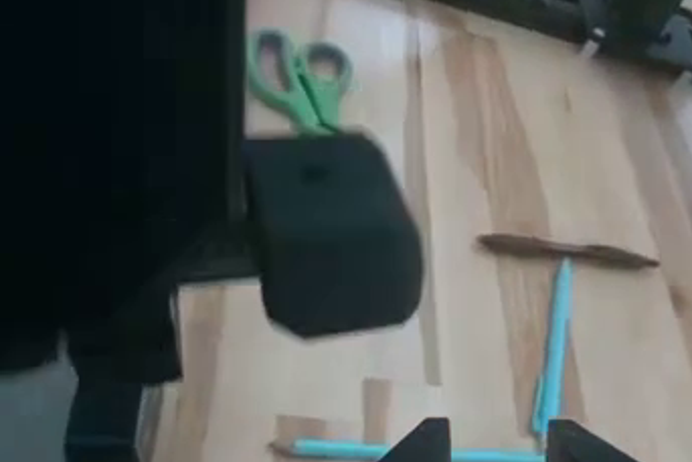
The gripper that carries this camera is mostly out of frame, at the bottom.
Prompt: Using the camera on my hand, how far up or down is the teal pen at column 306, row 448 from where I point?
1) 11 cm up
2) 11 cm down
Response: 2

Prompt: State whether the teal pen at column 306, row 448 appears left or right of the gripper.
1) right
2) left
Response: 2

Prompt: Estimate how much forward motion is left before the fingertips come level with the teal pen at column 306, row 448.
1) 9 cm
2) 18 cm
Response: 2

